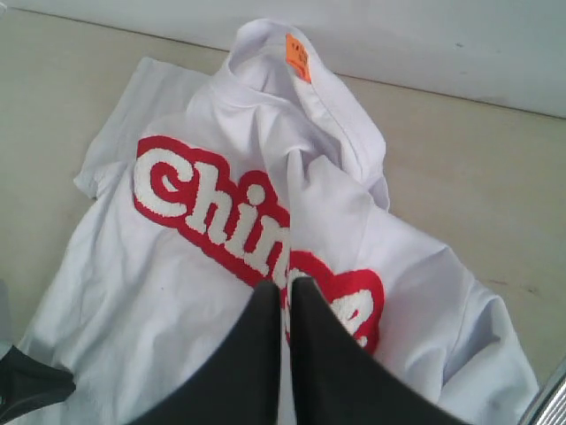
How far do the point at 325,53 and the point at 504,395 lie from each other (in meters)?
0.25

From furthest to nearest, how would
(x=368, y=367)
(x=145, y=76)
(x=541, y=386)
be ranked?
(x=145, y=76), (x=541, y=386), (x=368, y=367)

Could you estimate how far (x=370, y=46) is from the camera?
29.5cm

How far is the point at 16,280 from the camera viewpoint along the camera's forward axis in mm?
501

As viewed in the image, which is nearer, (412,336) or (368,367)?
(368,367)

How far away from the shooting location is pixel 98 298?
41.3 cm

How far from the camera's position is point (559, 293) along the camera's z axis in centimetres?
24.3

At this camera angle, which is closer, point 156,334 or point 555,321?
point 555,321

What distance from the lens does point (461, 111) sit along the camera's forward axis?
30.3cm

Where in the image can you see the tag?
(297, 54)

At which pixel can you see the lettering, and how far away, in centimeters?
(221, 221), 36.9 centimeters

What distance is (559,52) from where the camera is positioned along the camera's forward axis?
21.9 centimetres

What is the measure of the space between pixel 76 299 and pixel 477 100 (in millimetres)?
391

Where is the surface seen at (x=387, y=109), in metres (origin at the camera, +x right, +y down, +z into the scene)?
(0.081, -0.065, 0.332)

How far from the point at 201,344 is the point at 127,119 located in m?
0.27

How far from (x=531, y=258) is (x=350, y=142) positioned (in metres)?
0.12

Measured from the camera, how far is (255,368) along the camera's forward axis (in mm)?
75

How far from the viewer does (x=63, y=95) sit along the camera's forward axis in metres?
0.57

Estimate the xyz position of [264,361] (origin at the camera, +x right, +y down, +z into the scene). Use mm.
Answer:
(-3, 29, 77)
